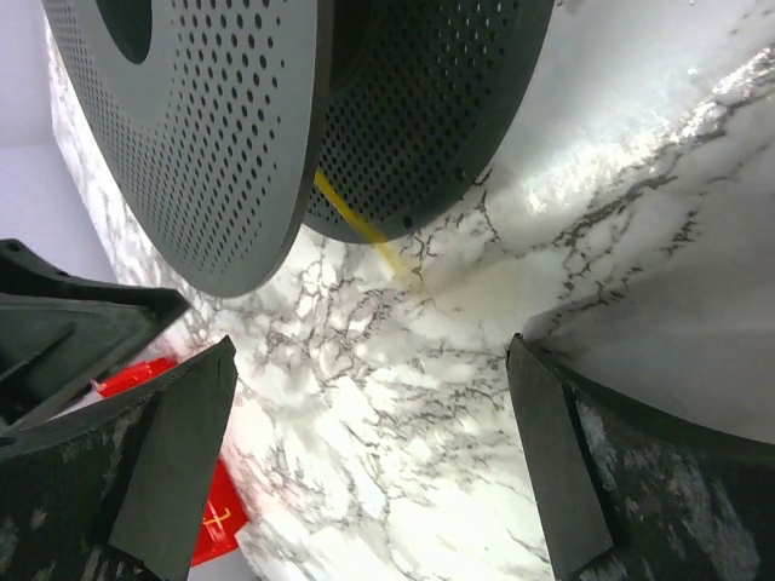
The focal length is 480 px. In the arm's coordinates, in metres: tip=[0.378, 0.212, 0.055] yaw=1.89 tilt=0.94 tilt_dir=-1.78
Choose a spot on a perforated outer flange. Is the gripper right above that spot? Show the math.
Perforated outer flange: at (424, 111)
Going straight down, the gripper lands at: (453, 317)
Offset right in the image ≈ -0.011 m
Offset up in the image ≈ 0.069 m
Image right, in the arm's axes = (cos(yaw), sin(yaw)) = (cos(1.89), sin(1.89)) = (-0.314, 0.949)
Image up, in the arm's axes = (-sin(yaw), cos(yaw)) = (-0.949, -0.314)
Move = offset right × image right + offset up × image up = -0.011 × (-0.314, 0.949) + 0.069 × (-0.949, -0.314) = (-0.062, -0.032) m
Target = tip + move = (0.378, 0.212) + (-0.062, -0.032) = (0.316, 0.180) m
Length of the move = √((-0.062)² + (-0.032)²) = 0.070 m
Lined up (within 0.02 m)? 0.070 ≥ 0.02, so no
